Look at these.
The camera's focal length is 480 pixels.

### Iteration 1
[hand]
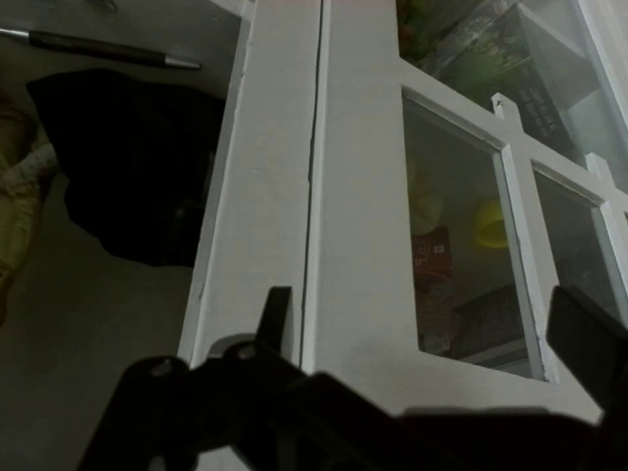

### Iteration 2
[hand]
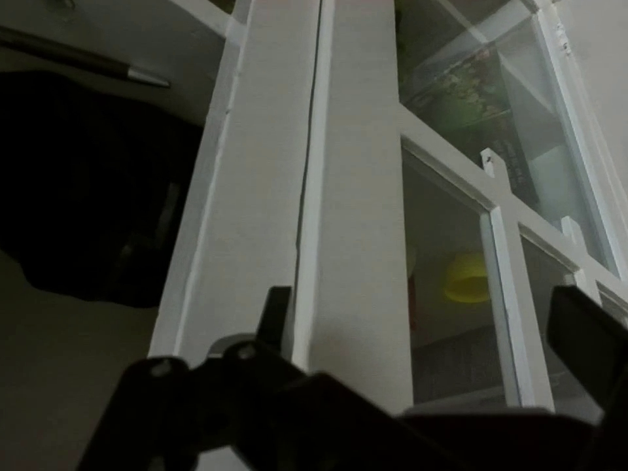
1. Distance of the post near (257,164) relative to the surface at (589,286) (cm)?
Approx. 33.0 cm.
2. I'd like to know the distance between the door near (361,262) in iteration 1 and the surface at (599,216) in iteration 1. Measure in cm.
Approx. 29.8 cm.
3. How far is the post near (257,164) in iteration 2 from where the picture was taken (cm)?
Approx. 21.1 cm.
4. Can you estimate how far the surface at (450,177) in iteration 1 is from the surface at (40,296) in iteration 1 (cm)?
Approx. 46.8 cm.
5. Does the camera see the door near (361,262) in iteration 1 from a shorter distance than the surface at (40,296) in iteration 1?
Yes.
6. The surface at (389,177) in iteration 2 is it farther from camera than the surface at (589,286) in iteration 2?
No.
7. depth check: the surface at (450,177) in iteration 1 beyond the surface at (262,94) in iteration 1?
Yes.
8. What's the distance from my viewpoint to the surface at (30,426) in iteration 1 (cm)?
Approx. 50.6 cm.
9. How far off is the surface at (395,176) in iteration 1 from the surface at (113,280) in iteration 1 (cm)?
Approx. 44.6 cm.
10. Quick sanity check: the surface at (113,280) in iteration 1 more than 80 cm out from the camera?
No.
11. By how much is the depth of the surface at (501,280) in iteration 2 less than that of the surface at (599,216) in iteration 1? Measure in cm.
10.5 cm.
